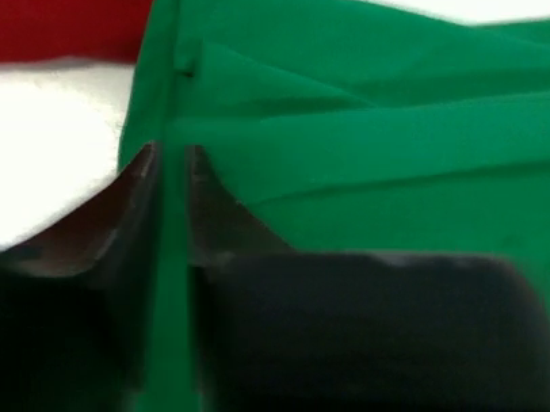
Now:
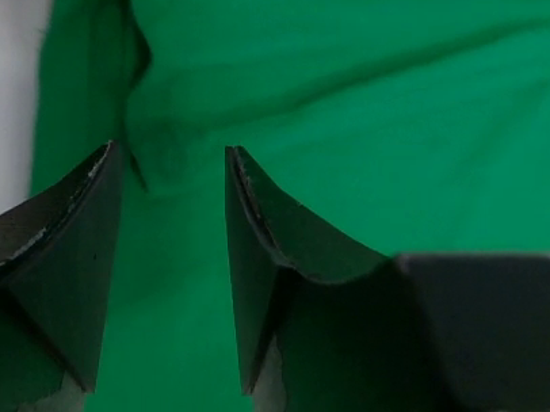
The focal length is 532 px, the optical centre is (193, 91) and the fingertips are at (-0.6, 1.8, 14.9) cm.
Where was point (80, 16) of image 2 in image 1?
[149, 110]
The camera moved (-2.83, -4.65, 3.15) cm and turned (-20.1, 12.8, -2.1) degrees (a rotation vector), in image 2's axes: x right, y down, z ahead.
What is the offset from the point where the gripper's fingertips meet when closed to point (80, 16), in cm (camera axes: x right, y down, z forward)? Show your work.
Match in image 1: (149, 110)
Lens distortion: small
Corrected for the turn = (149, 110) rotated by (20.1, -12.8, 2.1) degrees = (21, -91)
Shift in y = -91 - 16 = -107 px
Pixels from centre = -91 - 91 = -182 px
Depth = (focal length * move down - pixels from centre * move ahead) / shift = (532 * (-4.65) - (-182) * 3.15) / (-107) = (-2473.8 - (-573.3)) / (-107) = -1900.5 / (-107) = 17.8 cm
Right of the camera = (x - centre x) * depth / focal length = (80 - 193) * 17.8 / 532 = -3.8 cm
Down from the camera = (y - centre y) * depth / focal length = (16 - 91) * 17.8 / 532 = -2.5 cm
From the fingertips = (right, down, depth) - fingertips = (-3.8, -2.5, 17.8) - (-0.6, 1.8, 14.9) = (-3.2, -4.3, 2.9) cm
Is that point where the fingertips would close? no
